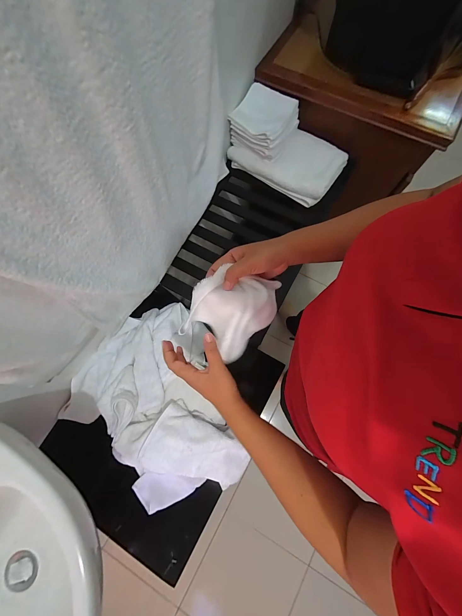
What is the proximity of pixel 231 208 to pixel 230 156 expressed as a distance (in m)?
0.18

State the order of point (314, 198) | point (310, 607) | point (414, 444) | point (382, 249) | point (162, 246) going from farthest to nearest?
1. point (310, 607)
2. point (314, 198)
3. point (162, 246)
4. point (382, 249)
5. point (414, 444)

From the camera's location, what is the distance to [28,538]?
0.49 metres

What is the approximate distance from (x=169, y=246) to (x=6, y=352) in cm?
42.2

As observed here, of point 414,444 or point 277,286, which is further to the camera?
point 277,286

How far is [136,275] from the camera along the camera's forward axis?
23.85 inches

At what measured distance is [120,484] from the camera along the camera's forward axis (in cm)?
66.2

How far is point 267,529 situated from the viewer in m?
1.08

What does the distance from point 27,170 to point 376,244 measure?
40.6 centimetres

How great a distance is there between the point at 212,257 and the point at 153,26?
48.2 centimetres

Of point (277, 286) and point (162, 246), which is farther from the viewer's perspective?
point (162, 246)

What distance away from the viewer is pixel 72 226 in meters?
0.39

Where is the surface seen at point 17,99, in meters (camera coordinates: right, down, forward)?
(-0.222, -0.217, 0.257)

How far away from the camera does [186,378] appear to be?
39.5 centimetres

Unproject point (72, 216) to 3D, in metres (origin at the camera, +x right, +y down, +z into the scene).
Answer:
(-0.244, -0.142, 0.380)

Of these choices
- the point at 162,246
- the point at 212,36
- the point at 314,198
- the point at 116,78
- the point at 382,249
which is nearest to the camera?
the point at 382,249

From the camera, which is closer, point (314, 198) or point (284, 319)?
point (314, 198)

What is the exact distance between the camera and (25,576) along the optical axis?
47.9 centimetres

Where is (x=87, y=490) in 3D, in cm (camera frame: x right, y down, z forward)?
(-36.7, 46.6, 63.1)

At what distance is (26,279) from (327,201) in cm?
90.7

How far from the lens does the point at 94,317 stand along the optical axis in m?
0.55

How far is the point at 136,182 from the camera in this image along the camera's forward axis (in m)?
0.46

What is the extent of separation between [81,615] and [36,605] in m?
0.26
